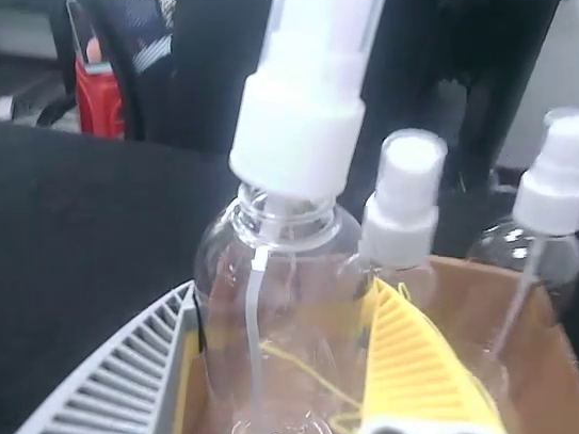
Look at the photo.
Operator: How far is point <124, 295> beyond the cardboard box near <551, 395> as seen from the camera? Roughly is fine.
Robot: Approx. 3 inches
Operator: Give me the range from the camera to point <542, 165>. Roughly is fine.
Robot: Approx. 7 inches
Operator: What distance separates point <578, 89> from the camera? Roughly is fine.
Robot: Approx. 59 inches
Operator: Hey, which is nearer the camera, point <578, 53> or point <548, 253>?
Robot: Point <548, 253>
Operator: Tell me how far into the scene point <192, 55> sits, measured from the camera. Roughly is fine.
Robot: Approx. 21 inches
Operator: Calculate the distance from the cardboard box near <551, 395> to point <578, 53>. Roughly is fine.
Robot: Approx. 62 inches
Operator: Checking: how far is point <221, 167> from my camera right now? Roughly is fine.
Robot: Approx. 16 inches
